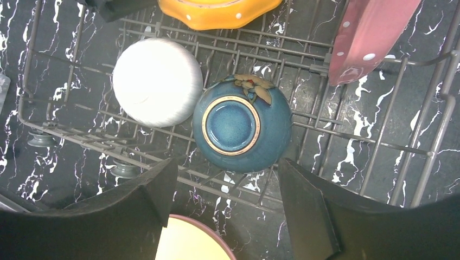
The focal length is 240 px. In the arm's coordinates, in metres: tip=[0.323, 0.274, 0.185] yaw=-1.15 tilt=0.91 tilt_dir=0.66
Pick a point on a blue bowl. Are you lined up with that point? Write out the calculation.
Blue bowl: pixel (242, 114)
Where the gripper would land if it went straight down: (253, 151)
Gap right in the picture ≈ -0.010 m
Gap up in the picture ≈ 0.037 m
Picture right, in the arm's axes = (cos(yaw), sin(yaw)) = (cos(-1.15), sin(-1.15)) = (0.408, -0.913)
Picture up, in the arm's axes = (-sin(yaw), cos(yaw)) = (0.913, 0.408)
Move = gap right × picture right + gap up × picture up = -0.010 × (0.408, -0.913) + 0.037 × (0.913, 0.408) = (0.030, 0.024) m
Target = tip + move = (0.323, 0.274) + (0.030, 0.024) = (0.353, 0.298) m
Distance to move = √(0.030² + 0.024²) = 0.038 m
Lined up (within 0.02 m)? 0.038 ≥ 0.02, so no
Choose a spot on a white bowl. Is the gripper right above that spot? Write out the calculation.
White bowl: pixel (157, 71)
Where the gripper would land if it went straight down: (253, 151)
Gap right in the picture ≈ -0.107 m
Gap up in the picture ≈ 0.087 m
Picture right, in the arm's axes = (cos(yaw), sin(yaw)) = (cos(-1.15), sin(-1.15)) = (0.408, -0.913)
Picture up, in the arm's axes = (-sin(yaw), cos(yaw)) = (0.913, 0.408)
Move = gap right × picture right + gap up × picture up = -0.107 × (0.408, -0.913) + 0.087 × (0.913, 0.408) = (0.036, 0.133) m
Target = tip + move = (0.323, 0.274) + (0.036, 0.133) = (0.359, 0.407) m
Distance to move = √(0.036² + 0.133²) = 0.138 m
Lined up (within 0.02 m)? 0.138 ≥ 0.02, so no
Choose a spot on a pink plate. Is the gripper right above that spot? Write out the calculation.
Pink plate: pixel (376, 18)
Where the gripper would land if it went straight down: (253, 151)
Gap right in the picture ≈ 0.083 m
Gap up in the picture ≈ 0.079 m
Picture right, in the arm's axes = (cos(yaw), sin(yaw)) = (cos(-1.15), sin(-1.15)) = (0.408, -0.913)
Picture up, in the arm's axes = (-sin(yaw), cos(yaw)) = (0.913, 0.408)
Move = gap right × picture right + gap up × picture up = 0.083 × (0.408, -0.913) + 0.079 × (0.913, 0.408) = (0.106, -0.044) m
Target = tip + move = (0.323, 0.274) + (0.106, -0.044) = (0.429, 0.230) m
Distance to move = √(0.106² + (-0.044)²) = 0.115 m
Lined up (within 0.02 m)? 0.115 ≥ 0.02, so no
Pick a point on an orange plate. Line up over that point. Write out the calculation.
Orange plate: pixel (206, 14)
Where the gripper would land if it went straight down: (253, 151)
Gap right in the picture ≈ -0.053 m
Gap up in the picture ≈ 0.149 m
Picture right, in the arm's axes = (cos(yaw), sin(yaw)) = (cos(-1.15), sin(-1.15)) = (0.408, -0.913)
Picture up, in the arm's axes = (-sin(yaw), cos(yaw)) = (0.913, 0.408)
Move = gap right × picture right + gap up × picture up = -0.053 × (0.408, -0.913) + 0.149 × (0.913, 0.408) = (0.114, 0.109) m
Target = tip + move = (0.323, 0.274) + (0.114, 0.109) = (0.437, 0.383) m
Distance to move = √(0.114² + 0.109²) = 0.158 m
Already lined up (within 0.02 m)? 0.158 ≥ 0.02, so no
